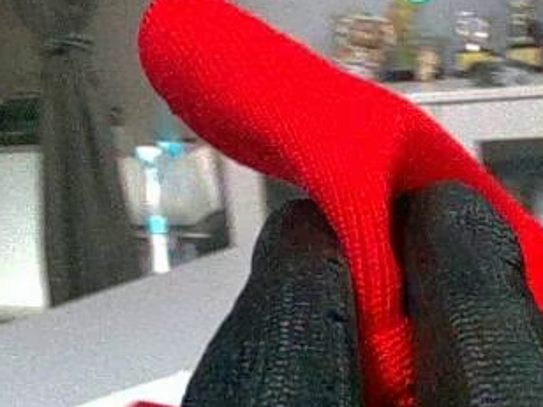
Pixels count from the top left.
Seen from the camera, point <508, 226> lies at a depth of 8.1 cm.
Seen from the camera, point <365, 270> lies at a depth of 7.7 cm.
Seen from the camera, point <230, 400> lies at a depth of 6.1 cm.
